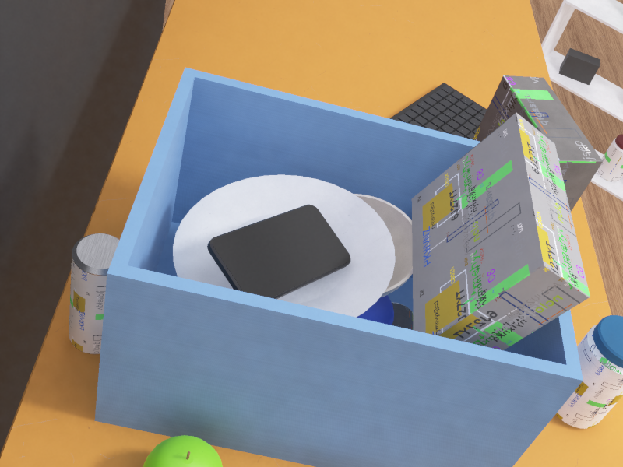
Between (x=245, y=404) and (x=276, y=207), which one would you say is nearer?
(x=245, y=404)

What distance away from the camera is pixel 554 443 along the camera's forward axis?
35.39 inches

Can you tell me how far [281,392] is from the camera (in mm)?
727

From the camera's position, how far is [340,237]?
2.732ft

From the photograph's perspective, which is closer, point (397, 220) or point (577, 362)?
point (577, 362)

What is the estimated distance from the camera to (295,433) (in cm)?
77.2

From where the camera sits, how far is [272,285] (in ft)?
2.364

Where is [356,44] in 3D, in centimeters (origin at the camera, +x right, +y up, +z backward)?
(7.7, 32.5, -139.2)

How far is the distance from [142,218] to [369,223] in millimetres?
251

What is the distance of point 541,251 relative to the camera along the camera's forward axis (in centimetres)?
64.9

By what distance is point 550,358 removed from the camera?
71.9 cm

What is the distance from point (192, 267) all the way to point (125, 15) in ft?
2.686

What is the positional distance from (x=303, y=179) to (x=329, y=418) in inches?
10.38

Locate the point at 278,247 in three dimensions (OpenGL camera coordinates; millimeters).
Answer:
(-31, -13, -752)

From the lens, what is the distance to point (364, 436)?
2.506 ft

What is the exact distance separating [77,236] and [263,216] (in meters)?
0.694
